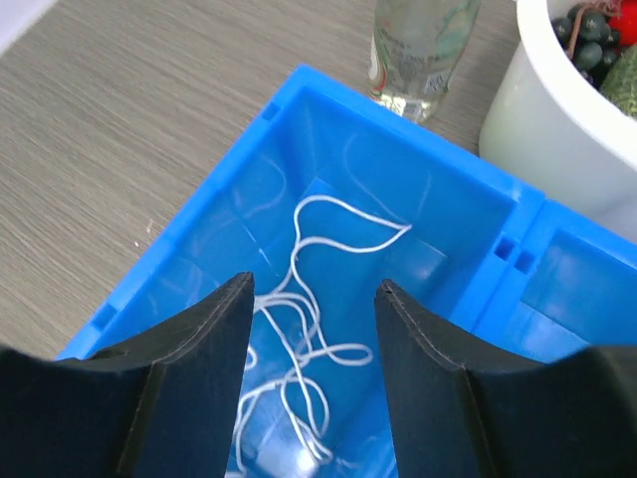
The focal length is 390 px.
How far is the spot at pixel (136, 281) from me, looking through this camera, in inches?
7.3
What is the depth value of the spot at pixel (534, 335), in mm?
273
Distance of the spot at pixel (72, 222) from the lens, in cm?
31.6
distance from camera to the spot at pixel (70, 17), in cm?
38.4
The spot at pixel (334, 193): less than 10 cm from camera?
No
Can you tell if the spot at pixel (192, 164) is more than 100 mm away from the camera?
Yes
